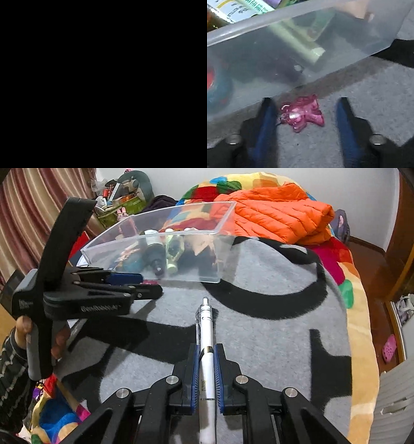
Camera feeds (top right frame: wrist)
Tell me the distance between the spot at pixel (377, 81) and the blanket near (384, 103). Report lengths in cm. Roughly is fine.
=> about 2 cm
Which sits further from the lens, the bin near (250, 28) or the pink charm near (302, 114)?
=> the pink charm
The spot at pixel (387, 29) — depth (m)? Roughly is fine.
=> about 0.13 m
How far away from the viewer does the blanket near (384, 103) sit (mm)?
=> about 132 mm
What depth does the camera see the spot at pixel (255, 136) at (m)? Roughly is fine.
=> about 0.08 m
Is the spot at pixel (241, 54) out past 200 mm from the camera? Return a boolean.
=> false
